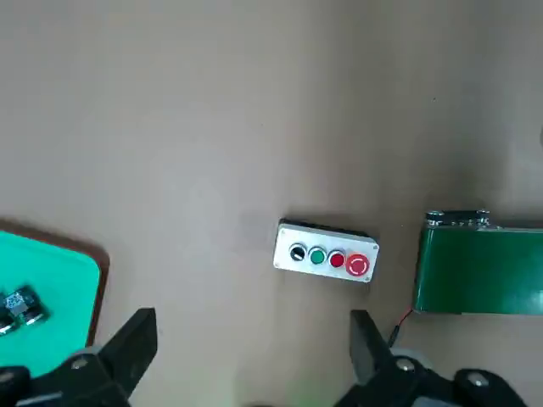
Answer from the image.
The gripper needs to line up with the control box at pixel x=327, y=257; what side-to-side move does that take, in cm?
It's 9.2 centimeters to the right.

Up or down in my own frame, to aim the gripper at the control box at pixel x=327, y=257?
The gripper should go down.

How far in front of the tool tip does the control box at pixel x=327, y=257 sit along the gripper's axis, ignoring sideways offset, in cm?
39.1 centimeters from the fingertips.

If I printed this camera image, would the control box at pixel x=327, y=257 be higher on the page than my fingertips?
Yes.

